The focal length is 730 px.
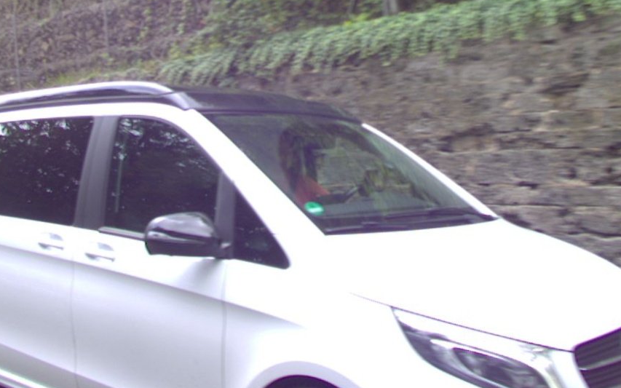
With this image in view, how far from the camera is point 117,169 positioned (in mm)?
5470

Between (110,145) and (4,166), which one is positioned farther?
(110,145)

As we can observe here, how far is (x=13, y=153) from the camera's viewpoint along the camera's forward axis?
416 centimetres

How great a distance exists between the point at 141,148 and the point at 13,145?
1.64 m

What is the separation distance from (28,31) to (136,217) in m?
11.6

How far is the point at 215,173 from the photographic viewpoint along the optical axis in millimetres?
5168

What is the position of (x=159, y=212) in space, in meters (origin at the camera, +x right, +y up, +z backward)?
(-0.83, -0.10, -3.89)

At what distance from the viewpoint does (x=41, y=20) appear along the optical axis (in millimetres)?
14569

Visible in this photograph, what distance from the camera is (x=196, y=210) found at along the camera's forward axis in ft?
13.3

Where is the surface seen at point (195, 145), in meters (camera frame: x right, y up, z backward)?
(-0.86, 0.35, -5.29)

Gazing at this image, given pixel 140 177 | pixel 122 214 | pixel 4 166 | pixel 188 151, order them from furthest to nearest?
pixel 140 177, pixel 188 151, pixel 4 166, pixel 122 214

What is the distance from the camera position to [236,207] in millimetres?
4364

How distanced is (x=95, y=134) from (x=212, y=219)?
3.90 ft

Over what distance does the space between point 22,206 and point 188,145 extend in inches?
62.7

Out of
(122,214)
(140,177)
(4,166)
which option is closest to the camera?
(122,214)

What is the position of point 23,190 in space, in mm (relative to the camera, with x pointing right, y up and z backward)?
(-1627, 22, -4033)

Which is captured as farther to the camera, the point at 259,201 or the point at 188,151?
the point at 188,151

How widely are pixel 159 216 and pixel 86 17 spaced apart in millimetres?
10022

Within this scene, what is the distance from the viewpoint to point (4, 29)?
15258mm

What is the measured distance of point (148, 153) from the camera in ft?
19.5

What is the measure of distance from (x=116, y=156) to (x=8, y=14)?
11698 mm

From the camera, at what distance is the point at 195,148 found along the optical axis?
531 cm

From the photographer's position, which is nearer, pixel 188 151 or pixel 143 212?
pixel 143 212
